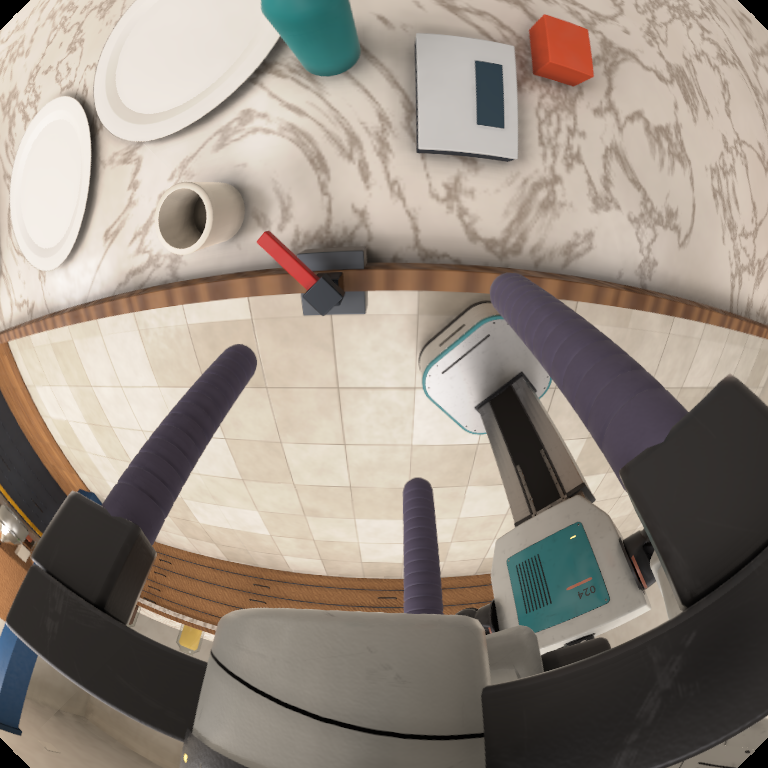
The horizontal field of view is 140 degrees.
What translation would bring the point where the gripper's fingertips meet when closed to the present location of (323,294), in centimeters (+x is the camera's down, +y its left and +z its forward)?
(-10.5, 7.1, 21.0)

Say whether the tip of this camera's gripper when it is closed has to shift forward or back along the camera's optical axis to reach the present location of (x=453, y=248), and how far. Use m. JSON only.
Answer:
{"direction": "forward", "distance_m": 0.273}

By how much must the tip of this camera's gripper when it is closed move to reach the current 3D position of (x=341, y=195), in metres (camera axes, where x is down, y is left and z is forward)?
(-0.261, 0.060, 0.236)

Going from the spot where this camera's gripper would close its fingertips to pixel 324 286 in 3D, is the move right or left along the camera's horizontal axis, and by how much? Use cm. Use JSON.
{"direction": "left", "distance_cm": 7.0}

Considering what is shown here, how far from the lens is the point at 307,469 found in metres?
1.969

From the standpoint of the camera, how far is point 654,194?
323mm

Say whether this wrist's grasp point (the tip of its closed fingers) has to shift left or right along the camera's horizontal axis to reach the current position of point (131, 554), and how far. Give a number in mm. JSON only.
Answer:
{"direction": "left", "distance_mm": 58}

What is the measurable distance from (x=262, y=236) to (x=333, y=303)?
0.117 m

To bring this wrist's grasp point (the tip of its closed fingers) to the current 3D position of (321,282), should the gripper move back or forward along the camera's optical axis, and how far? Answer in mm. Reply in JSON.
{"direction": "forward", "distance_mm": 202}

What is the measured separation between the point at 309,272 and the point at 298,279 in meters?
0.016

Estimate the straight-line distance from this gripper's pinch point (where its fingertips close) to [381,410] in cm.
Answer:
155.6

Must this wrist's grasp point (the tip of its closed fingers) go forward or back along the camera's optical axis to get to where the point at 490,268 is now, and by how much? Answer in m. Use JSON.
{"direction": "forward", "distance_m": 0.268}

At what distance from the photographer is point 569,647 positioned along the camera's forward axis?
43 mm

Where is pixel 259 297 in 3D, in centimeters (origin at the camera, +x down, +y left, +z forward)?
(-40.5, 58.3, 135.9)

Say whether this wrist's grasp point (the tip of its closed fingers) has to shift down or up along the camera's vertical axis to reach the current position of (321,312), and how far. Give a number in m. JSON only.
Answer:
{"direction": "up", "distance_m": 0.086}

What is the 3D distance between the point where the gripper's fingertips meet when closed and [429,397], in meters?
1.201

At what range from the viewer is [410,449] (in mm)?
1843

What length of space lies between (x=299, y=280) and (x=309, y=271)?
0.016 metres

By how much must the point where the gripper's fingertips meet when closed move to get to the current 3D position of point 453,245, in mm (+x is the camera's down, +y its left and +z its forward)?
(-199, -98, 271)

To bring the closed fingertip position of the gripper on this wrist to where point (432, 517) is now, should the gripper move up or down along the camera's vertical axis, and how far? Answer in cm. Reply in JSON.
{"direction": "down", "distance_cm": 6.5}
